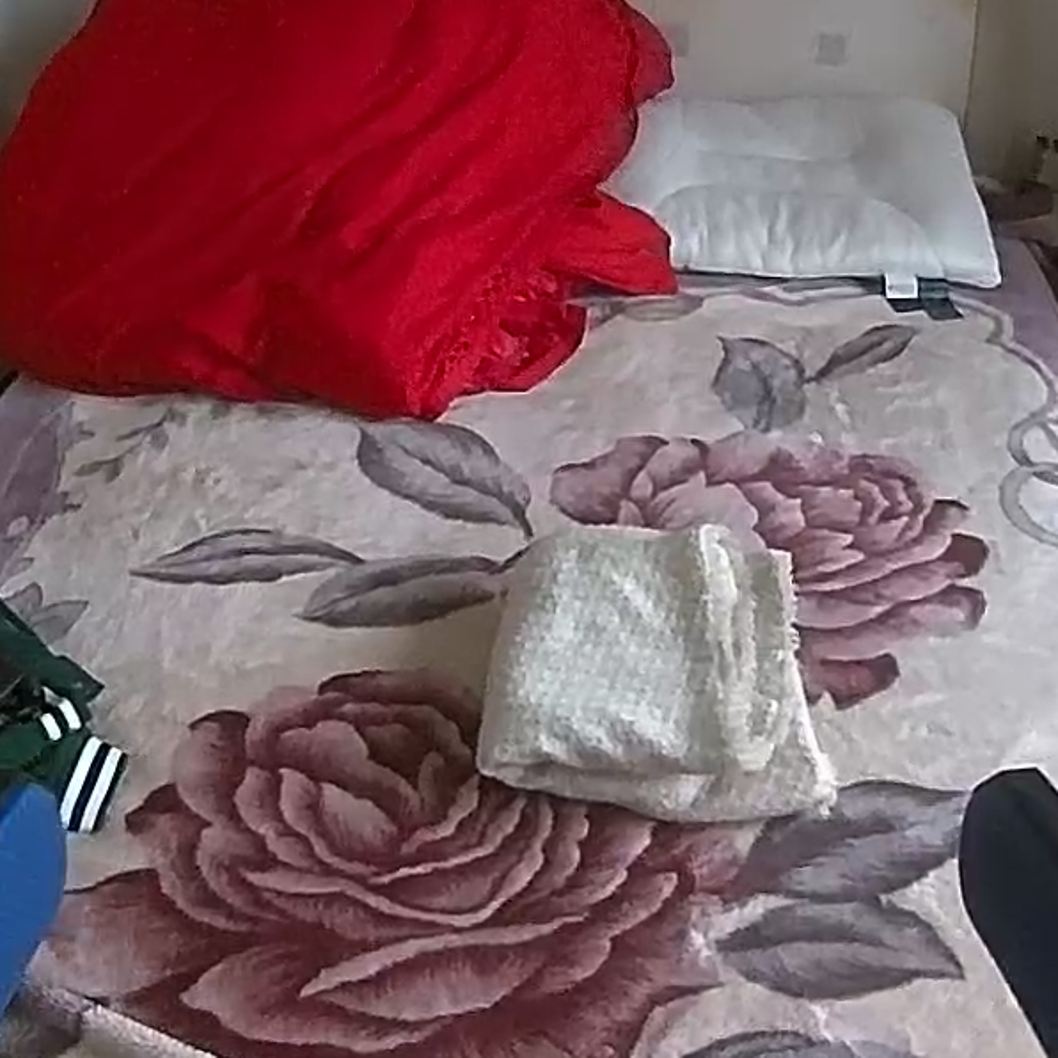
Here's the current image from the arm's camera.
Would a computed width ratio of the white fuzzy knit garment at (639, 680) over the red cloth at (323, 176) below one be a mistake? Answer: no
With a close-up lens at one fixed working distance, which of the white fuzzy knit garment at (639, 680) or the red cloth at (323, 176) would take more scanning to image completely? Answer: the red cloth
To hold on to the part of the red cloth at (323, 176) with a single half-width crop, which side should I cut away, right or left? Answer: right
